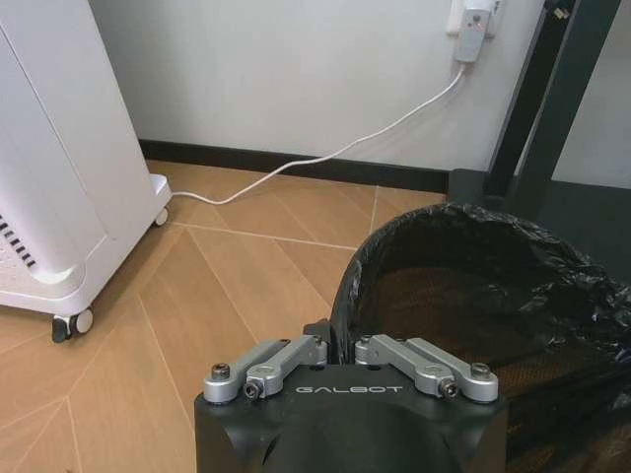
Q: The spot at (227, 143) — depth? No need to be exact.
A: 985 mm
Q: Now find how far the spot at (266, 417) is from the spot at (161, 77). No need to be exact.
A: 958 mm
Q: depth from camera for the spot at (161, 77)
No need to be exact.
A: 898 mm
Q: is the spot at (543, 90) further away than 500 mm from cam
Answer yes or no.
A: Yes
